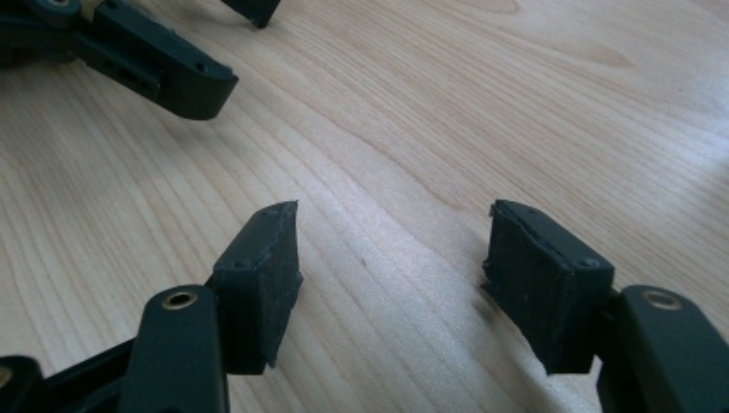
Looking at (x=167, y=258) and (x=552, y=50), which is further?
(x=552, y=50)

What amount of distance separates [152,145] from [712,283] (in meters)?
0.184

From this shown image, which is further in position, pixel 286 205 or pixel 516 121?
pixel 516 121

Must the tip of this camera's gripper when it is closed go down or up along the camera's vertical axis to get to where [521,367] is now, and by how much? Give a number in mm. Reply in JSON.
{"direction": "down", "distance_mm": 35}

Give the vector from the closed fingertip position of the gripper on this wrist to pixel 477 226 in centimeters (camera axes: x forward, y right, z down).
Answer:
(0.2, 2.6, 0.0)

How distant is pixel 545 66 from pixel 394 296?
4.31 inches

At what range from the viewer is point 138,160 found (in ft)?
0.449

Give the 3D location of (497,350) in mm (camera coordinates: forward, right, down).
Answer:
(97, 35, 38)

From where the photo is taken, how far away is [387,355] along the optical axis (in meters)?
0.098

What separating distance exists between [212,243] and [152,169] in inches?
1.63

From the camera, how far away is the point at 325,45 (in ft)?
0.527

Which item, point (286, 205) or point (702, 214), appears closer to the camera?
point (286, 205)

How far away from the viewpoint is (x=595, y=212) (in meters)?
0.114

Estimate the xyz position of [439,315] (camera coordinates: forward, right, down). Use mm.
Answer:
(103, 21, 30)

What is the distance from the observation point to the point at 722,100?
5.17 inches

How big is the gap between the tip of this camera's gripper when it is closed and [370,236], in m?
0.008

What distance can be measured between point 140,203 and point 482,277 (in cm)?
11.5

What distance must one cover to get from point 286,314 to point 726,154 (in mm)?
146

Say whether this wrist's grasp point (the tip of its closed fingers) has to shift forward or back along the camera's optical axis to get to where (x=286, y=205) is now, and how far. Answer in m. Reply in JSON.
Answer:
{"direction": "back", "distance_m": 0.026}

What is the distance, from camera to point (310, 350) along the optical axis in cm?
10.1

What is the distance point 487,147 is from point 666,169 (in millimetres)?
56

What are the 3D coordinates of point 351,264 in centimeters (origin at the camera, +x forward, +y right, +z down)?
(11.2, -0.4, 1.7)

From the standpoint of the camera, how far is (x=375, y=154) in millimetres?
131

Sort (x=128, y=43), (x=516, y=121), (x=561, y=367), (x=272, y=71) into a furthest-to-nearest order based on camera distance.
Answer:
(x=272, y=71) → (x=516, y=121) → (x=128, y=43) → (x=561, y=367)

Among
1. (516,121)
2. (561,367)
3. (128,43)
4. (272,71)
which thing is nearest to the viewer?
(561,367)

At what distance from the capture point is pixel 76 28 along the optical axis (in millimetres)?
101

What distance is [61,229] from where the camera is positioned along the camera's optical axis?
125mm
